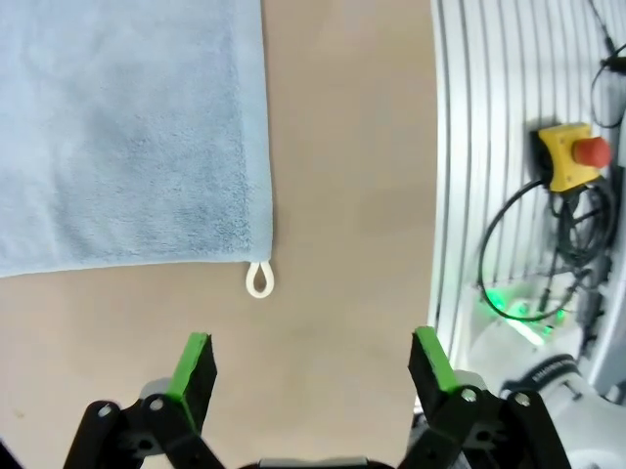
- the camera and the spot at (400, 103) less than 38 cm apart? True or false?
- true
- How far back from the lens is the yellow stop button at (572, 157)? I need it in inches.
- about 13.6 in
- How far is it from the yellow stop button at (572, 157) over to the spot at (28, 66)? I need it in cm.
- about 56.7 cm
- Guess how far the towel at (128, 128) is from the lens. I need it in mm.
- about 220 mm
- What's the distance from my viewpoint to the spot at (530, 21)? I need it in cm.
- about 34.1 cm
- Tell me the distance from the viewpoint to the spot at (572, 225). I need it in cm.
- about 41.3 cm
